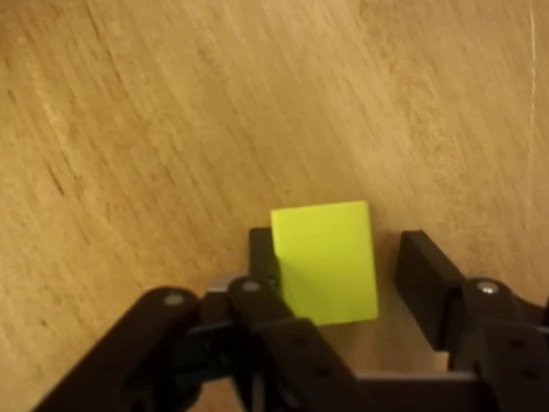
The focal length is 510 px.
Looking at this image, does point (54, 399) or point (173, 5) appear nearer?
point (54, 399)

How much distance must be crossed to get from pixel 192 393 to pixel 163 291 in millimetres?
25

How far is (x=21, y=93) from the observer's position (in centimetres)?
16.5

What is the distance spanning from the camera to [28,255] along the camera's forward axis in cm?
16.6

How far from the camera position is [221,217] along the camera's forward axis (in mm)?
172

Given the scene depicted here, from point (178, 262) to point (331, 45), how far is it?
0.297ft

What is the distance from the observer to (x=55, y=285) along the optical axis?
6.56 inches

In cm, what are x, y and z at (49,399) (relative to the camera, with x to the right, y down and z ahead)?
(-3.9, 3.3, 8.5)

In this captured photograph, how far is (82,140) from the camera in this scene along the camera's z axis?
167 millimetres

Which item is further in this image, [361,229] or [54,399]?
[361,229]

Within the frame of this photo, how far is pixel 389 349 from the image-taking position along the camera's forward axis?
177 mm

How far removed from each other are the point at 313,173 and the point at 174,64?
0.060 meters

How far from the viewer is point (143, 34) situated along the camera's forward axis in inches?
6.66

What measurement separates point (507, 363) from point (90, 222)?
0.425ft

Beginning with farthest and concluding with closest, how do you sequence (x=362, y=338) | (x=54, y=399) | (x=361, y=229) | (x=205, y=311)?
(x=362, y=338)
(x=361, y=229)
(x=205, y=311)
(x=54, y=399)

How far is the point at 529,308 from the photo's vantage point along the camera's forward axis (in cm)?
12.8

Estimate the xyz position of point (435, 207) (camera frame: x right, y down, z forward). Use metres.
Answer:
(0.055, 0.000, 0.179)

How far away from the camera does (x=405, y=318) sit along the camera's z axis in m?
0.178

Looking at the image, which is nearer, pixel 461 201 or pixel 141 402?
pixel 141 402

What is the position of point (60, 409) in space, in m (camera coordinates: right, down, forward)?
(-0.036, 0.034, 0.083)

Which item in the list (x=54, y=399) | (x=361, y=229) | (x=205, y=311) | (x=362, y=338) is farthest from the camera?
(x=362, y=338)

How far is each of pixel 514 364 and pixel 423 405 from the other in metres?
0.018
